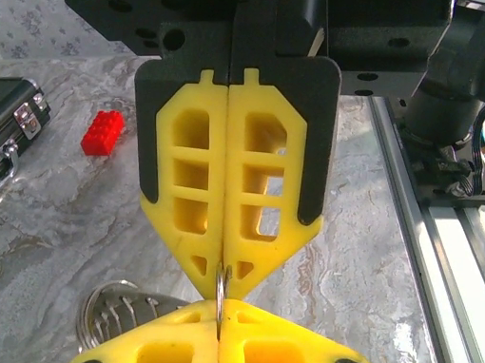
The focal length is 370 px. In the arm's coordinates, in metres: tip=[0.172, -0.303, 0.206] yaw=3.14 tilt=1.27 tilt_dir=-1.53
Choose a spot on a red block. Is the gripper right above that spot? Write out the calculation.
Red block: pixel (102, 136)
Spot straight below the gripper: below the image
Gap right in the image: about -0.156 m
Gap up in the image: about 0.318 m
Image right, in the arm's axes = (cos(yaw), sin(yaw)) = (cos(3.14), sin(3.14)) = (-1.000, 0.002)
Image up, in the arm's axes = (-sin(yaw), cos(yaw)) = (-0.002, -1.000)
Move = gap right * image right + gap up * image up = -0.156 * (-1.000, 0.002) + 0.318 * (-0.002, -1.000) = (0.155, -0.318) m
Target = tip + move = (0.172, -0.303) + (0.155, -0.318) = (0.327, -0.621) m
Length of the move = sqrt(0.155^2 + (-0.318)^2) = 0.354 m
Lined up (within 0.02 m)? 0.354 >= 0.02, so no
